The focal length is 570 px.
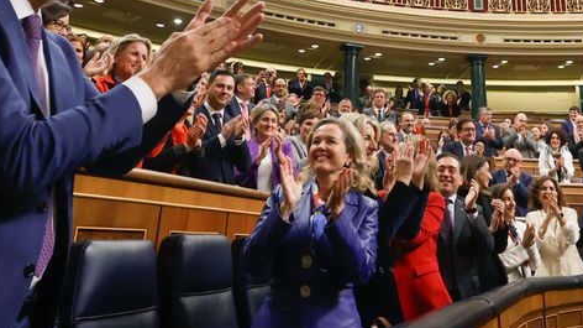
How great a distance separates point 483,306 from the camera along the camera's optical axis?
1.42 m

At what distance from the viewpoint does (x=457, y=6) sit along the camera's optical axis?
1064 centimetres

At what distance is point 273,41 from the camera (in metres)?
10.3

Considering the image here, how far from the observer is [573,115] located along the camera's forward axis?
278 inches

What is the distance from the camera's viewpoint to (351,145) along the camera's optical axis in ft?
6.30

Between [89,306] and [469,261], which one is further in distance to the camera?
[469,261]

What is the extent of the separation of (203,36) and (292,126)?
13.0 ft

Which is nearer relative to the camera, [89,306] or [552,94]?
[89,306]

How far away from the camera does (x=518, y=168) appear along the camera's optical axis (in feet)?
16.0

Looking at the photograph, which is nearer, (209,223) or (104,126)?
(104,126)

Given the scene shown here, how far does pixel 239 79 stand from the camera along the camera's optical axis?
4.82 m

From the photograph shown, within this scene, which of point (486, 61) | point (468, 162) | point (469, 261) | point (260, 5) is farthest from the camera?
point (486, 61)

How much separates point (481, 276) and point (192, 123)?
198 cm

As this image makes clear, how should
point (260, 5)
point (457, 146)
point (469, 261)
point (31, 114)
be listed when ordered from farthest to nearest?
point (457, 146), point (469, 261), point (260, 5), point (31, 114)

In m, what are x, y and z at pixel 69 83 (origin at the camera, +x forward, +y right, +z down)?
(1.05, -0.40, -0.15)

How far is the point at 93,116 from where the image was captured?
2.82 ft

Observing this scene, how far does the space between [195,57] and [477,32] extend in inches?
415

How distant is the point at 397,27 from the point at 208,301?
8.97 metres

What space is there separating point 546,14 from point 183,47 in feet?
36.7

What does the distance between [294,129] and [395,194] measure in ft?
9.60

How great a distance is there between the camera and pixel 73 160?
0.83 meters

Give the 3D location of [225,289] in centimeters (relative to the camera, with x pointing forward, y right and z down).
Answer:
(230, -24, 46)

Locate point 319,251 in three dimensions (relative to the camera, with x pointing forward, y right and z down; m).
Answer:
(1.77, 0.09, 0.26)
